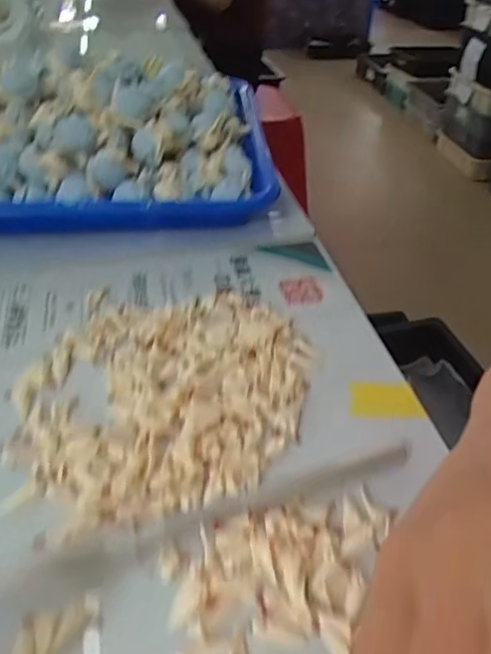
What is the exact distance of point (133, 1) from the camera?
100.6 centimetres

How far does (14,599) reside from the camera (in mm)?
193

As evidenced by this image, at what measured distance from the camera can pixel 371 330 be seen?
294mm

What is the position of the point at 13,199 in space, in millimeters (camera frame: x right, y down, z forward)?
(-136, -76, 336)

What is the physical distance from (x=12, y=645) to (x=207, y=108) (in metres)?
0.33

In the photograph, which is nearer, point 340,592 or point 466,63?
point 340,592

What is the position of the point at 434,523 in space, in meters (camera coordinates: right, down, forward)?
(0.041, 0.042, 0.122)

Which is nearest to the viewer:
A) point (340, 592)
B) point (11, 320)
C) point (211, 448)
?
point (340, 592)

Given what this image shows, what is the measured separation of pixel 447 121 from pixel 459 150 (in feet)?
0.46

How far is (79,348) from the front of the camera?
279mm

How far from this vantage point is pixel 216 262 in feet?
1.11

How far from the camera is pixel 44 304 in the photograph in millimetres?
311

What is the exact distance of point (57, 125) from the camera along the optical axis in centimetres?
35.2

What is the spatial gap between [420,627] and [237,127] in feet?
1.22

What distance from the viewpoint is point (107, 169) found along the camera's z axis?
1.117 feet

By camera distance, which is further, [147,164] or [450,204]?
[450,204]

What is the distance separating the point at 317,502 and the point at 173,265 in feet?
0.56

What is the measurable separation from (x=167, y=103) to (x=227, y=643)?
336 millimetres

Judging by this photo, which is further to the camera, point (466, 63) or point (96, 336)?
point (466, 63)

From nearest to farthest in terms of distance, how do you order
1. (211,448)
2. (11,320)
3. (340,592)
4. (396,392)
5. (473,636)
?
(473,636)
(340,592)
(211,448)
(396,392)
(11,320)

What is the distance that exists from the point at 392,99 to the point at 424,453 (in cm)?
276.7

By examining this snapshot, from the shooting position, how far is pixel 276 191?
34.7 centimetres

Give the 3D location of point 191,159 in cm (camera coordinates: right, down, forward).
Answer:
(-3.7, -11.5, 37.9)
